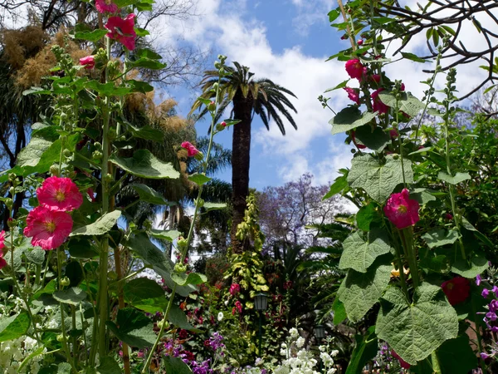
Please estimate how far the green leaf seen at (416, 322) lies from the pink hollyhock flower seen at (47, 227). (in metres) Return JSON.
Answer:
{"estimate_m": 0.84}
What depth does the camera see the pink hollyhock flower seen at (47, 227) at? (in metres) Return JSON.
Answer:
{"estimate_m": 1.55}
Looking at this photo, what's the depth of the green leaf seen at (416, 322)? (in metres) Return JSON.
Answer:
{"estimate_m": 1.65}
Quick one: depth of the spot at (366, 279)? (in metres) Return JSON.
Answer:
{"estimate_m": 1.70}
